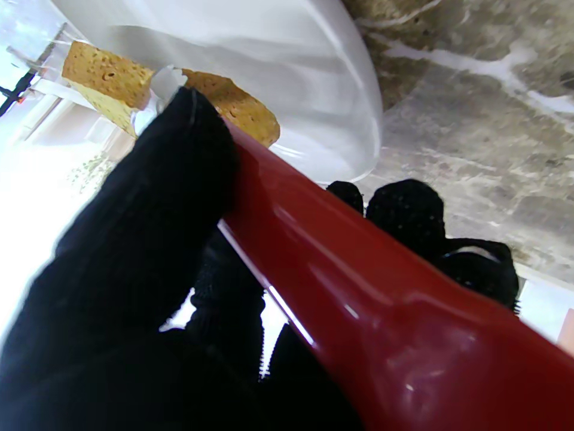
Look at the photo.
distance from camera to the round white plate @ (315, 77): 191 millimetres
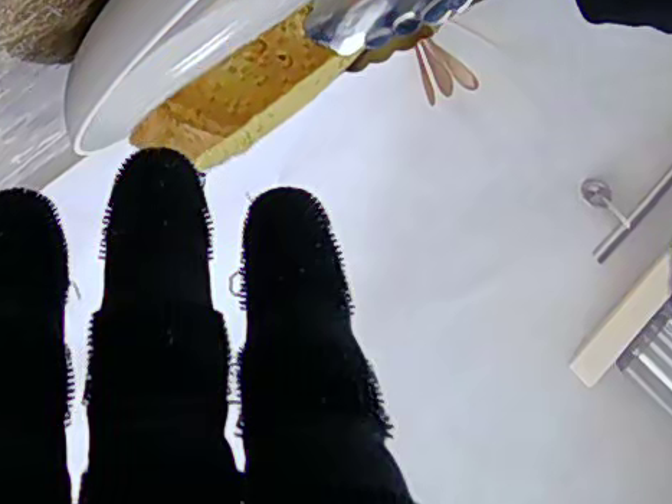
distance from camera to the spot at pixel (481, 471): 743 millimetres
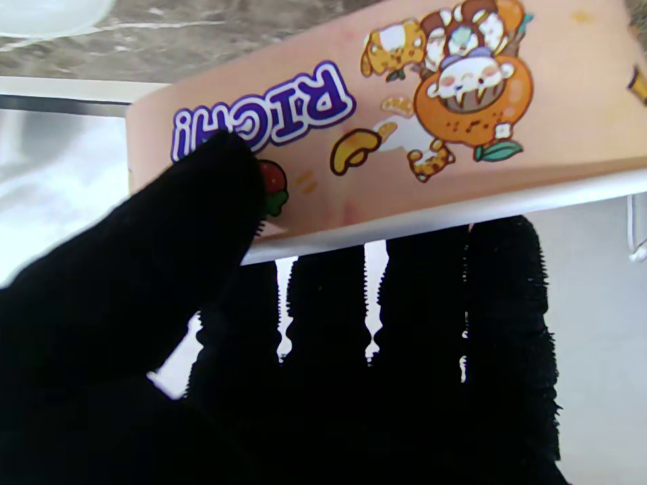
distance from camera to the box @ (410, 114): 94 millimetres
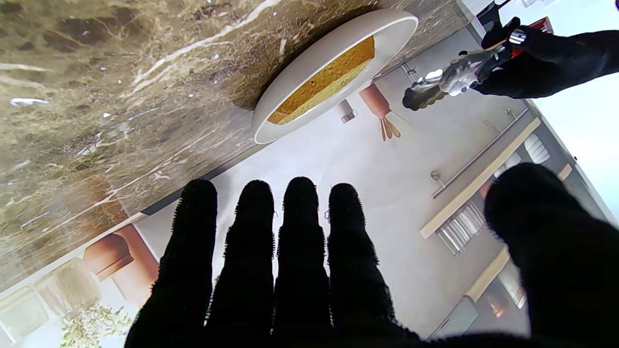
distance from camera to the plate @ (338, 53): 239 millimetres
